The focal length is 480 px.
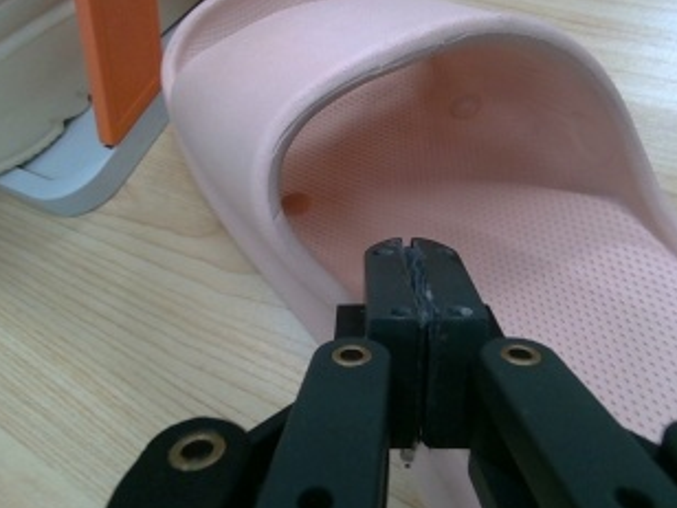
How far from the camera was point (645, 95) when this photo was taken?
0.540ft

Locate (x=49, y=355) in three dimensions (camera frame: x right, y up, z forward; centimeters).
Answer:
(-10.3, -3.6, 17.6)

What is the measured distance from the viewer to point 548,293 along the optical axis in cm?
13.1

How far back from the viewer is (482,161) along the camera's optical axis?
164 mm

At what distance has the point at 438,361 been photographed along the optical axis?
0.256ft

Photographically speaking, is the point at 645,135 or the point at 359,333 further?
the point at 645,135

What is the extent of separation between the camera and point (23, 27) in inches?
7.23

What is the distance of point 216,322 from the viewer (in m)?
0.166

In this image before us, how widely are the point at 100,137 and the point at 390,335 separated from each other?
16.8 cm

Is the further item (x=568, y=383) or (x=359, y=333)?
(x=359, y=333)

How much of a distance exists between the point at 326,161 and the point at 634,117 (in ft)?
0.366

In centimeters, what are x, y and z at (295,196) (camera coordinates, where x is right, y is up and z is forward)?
(-1.6, 2.1, 18.0)

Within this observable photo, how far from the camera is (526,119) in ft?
0.487

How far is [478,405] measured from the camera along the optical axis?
75mm

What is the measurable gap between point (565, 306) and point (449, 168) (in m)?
0.065

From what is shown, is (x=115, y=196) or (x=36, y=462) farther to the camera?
(x=115, y=196)

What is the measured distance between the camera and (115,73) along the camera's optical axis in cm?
18.7

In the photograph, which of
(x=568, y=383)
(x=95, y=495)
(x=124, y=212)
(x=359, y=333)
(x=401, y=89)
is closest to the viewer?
(x=568, y=383)

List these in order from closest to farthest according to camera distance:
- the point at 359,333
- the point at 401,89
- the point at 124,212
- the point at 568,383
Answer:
the point at 568,383 < the point at 359,333 < the point at 401,89 < the point at 124,212

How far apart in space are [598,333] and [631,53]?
0.394 feet

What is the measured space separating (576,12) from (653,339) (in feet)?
0.477

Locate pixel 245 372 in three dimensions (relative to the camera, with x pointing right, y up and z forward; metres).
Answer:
(-0.030, -0.038, 0.155)

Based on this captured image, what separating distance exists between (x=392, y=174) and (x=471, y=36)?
87mm
